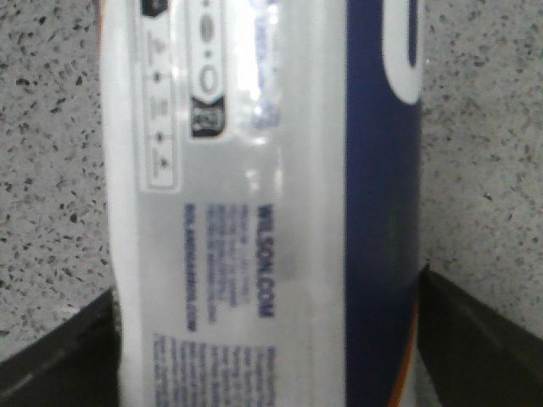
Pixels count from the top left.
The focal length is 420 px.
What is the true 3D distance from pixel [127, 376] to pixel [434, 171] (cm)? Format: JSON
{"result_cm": 11.8}
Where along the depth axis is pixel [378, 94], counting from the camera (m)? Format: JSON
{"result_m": 0.070}
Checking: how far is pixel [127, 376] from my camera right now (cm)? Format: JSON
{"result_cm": 8.0}
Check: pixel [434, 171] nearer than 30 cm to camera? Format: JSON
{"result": true}
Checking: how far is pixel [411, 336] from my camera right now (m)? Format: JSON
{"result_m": 0.088}
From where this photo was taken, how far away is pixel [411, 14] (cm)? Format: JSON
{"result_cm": 7.5}
